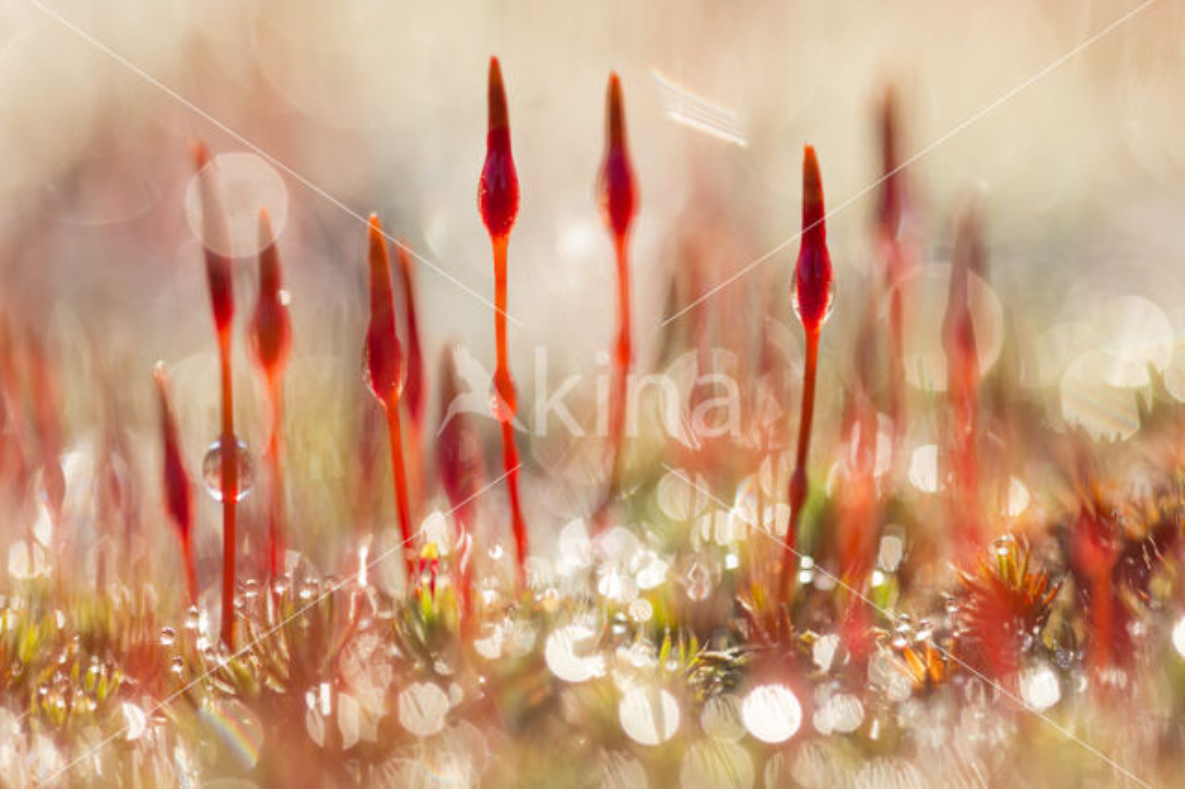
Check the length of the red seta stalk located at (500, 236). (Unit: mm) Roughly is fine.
I'd say 12 mm.
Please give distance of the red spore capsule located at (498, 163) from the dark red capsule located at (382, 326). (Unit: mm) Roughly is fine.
Best guess: 5 mm.
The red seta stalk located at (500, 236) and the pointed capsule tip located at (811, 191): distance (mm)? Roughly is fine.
I'd say 7 mm.
